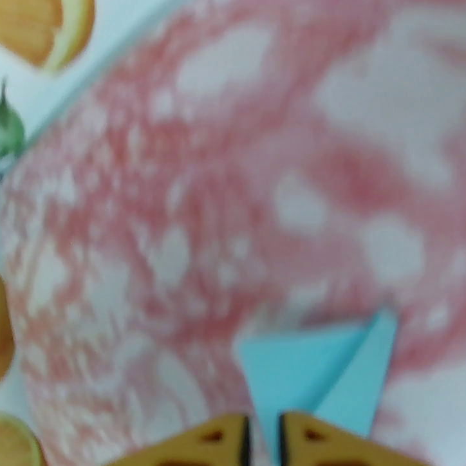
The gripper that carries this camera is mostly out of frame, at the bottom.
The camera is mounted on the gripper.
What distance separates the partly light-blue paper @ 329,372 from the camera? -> 0.199m
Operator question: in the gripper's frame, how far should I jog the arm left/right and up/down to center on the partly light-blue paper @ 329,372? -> right by 0.028m; down by 0.069m
